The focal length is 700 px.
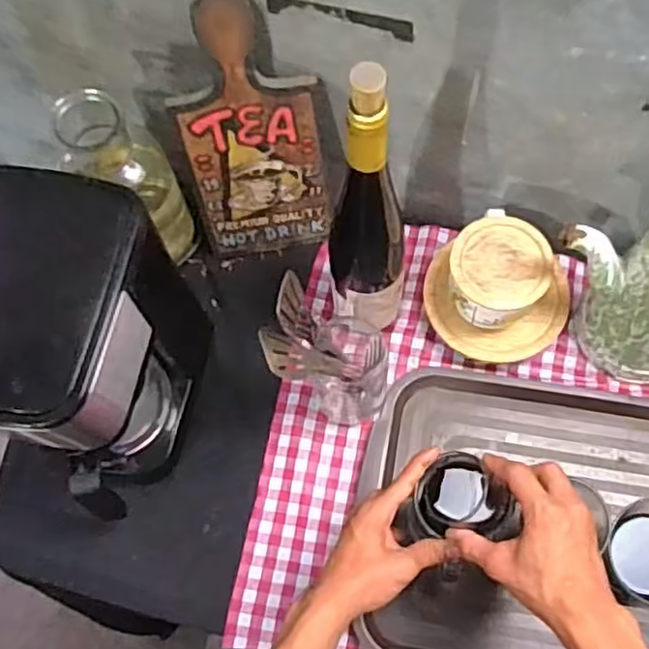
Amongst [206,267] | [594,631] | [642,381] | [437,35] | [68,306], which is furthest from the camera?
[206,267]

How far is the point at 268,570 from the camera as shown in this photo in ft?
2.25

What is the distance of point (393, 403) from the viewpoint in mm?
733

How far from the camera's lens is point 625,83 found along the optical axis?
587mm

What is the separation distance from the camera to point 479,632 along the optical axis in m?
0.65

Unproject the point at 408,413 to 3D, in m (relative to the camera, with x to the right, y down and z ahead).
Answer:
(0.092, 0.097, 0.736)

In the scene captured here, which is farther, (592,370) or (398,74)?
(592,370)

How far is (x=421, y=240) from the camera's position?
82.2cm

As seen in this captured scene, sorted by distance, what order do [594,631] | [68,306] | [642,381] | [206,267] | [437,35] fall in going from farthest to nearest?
[206,267] → [642,381] → [437,35] → [68,306] → [594,631]

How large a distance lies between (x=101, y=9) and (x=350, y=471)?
48.9cm

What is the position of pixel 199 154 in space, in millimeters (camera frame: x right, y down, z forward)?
(-117, -161, 715)

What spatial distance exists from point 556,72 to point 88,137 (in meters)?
0.43

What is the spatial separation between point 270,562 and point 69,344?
1.003 ft

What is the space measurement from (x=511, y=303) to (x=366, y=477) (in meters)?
0.23

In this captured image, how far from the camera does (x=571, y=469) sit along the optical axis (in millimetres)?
704

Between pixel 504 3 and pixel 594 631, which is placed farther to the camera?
pixel 504 3

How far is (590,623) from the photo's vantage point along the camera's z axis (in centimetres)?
43.4

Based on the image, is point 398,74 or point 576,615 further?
point 398,74

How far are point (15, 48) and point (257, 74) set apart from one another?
270mm

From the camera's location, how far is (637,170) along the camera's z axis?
2.207 feet

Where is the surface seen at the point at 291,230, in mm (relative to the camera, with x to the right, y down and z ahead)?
(-33, -100, 799)

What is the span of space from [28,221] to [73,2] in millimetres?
248

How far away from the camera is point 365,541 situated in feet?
1.74
